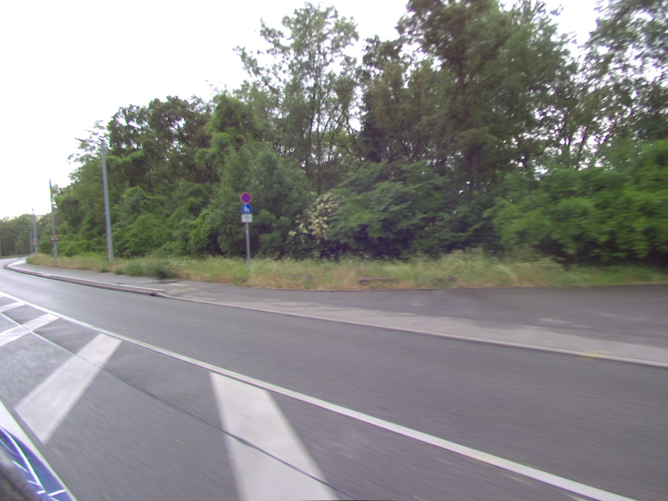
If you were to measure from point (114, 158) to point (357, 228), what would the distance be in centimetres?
4053

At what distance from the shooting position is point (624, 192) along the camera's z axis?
44.7 feet

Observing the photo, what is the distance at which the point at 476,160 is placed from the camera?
19.6 meters

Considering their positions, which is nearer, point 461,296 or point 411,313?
point 411,313

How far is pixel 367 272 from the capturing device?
15048mm

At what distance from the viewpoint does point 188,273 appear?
1993 centimetres

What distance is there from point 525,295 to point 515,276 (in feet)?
8.16

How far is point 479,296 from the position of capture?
442 inches

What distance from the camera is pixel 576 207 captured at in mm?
13881

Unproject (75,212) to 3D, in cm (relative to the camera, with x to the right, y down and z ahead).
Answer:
(-3681, -531, 6130)

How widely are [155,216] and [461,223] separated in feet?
92.6

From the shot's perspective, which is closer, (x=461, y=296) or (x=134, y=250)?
(x=461, y=296)

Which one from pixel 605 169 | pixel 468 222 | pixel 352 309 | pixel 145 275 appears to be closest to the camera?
pixel 352 309

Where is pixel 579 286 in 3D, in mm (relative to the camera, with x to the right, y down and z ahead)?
(7674, 1087, 12663)

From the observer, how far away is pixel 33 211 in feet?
240

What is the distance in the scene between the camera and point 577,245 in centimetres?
1388

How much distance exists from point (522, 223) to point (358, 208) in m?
8.08

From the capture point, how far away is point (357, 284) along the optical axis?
46.3ft

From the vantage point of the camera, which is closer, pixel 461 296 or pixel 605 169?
pixel 461 296

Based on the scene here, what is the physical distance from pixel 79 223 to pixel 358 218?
5704 cm

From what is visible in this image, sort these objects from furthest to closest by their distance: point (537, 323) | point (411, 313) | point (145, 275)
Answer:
point (145, 275) → point (411, 313) → point (537, 323)

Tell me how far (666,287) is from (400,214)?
10.2 m

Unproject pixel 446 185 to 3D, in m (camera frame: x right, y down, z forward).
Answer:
(5.87, -3.27, 21.37)
